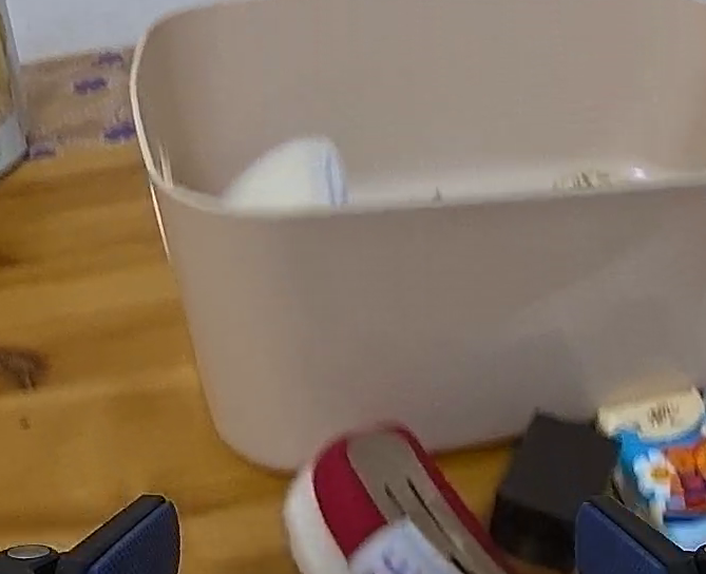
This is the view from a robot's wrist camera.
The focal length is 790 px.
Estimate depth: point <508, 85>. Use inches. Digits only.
16.1
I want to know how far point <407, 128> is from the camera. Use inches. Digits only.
16.1
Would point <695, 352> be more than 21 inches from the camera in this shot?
No
